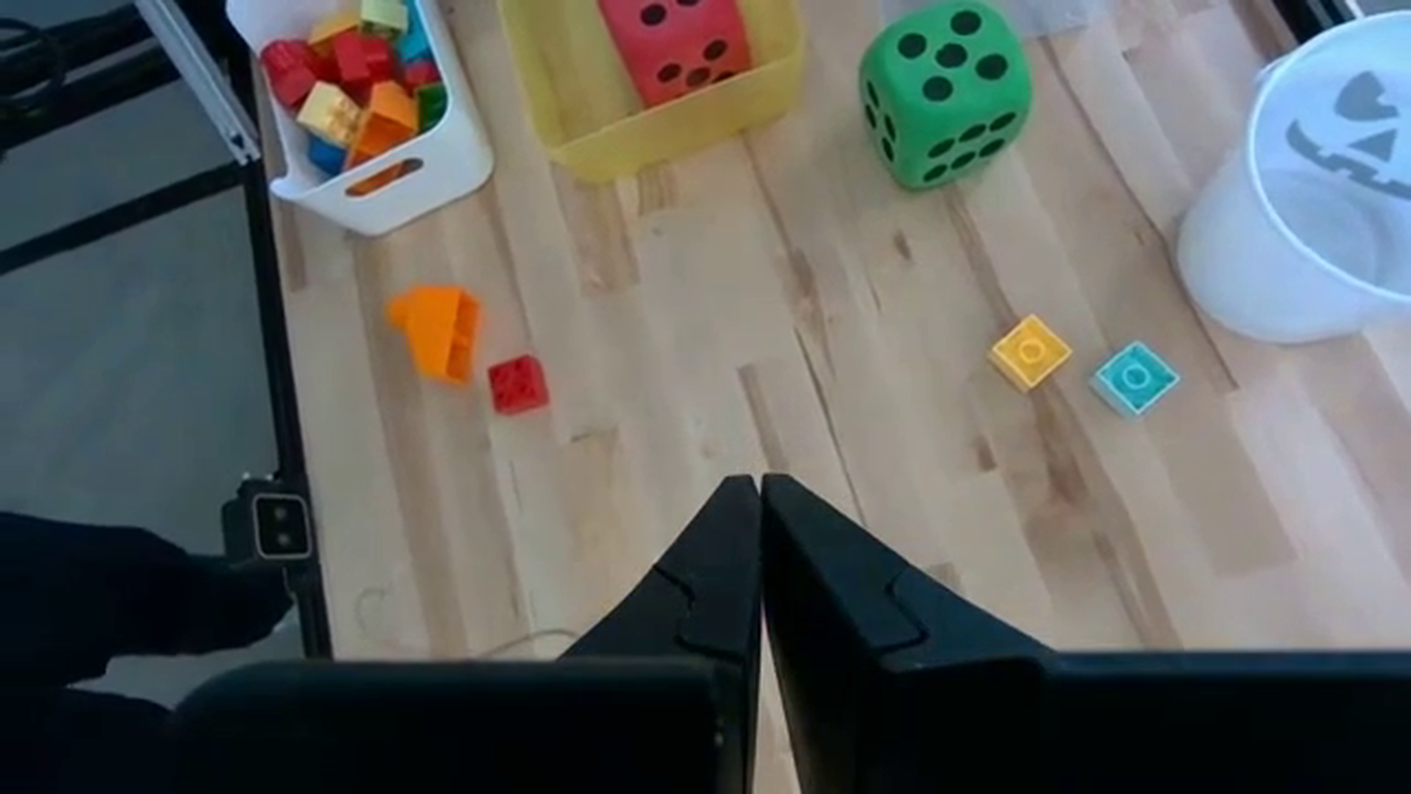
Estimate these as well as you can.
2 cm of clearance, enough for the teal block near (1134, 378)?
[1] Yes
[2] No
2

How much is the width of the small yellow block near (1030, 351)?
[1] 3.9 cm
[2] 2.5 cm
1

